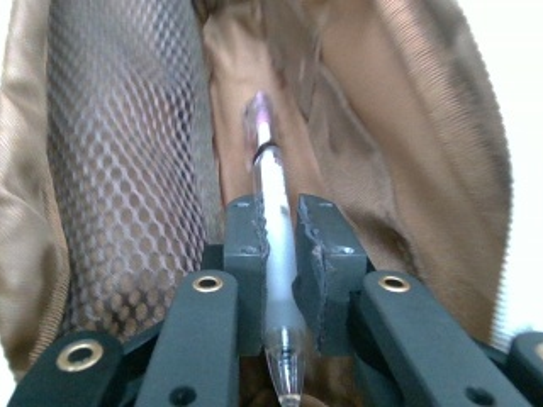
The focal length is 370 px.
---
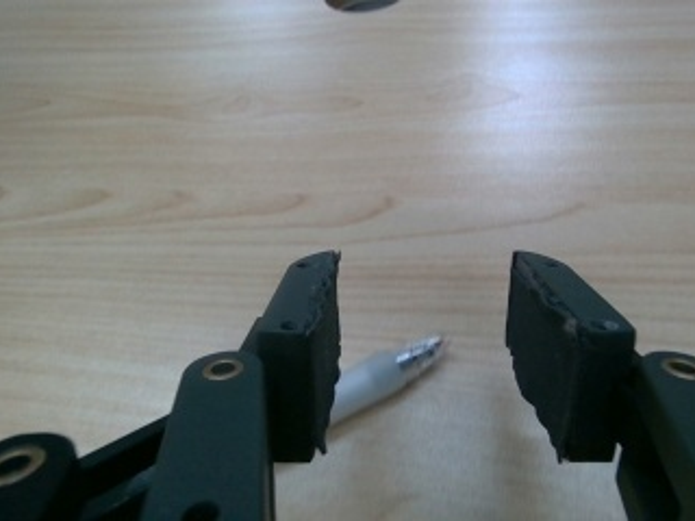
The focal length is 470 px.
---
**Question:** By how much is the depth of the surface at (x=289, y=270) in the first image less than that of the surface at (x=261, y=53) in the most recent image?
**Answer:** 0.149 m.

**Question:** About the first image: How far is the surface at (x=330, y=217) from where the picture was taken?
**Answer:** 0.093 m.

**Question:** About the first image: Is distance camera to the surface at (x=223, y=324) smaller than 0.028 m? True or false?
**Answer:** False.

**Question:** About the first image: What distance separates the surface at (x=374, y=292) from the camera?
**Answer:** 0.070 m.

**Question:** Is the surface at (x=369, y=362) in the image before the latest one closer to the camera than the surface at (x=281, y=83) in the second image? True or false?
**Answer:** True.

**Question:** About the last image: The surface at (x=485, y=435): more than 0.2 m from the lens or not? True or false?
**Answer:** False.

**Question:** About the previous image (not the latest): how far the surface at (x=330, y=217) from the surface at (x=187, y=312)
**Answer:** 0.045 m.

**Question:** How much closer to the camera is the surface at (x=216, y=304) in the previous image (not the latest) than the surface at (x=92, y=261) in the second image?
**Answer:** 0.113 m.

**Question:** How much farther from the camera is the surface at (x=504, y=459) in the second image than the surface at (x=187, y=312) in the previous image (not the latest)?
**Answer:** 0.051 m.

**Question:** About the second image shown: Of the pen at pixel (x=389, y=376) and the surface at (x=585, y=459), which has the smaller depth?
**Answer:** The surface at (x=585, y=459).

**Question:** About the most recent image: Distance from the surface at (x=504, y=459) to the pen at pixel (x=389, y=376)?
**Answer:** 0.035 m.

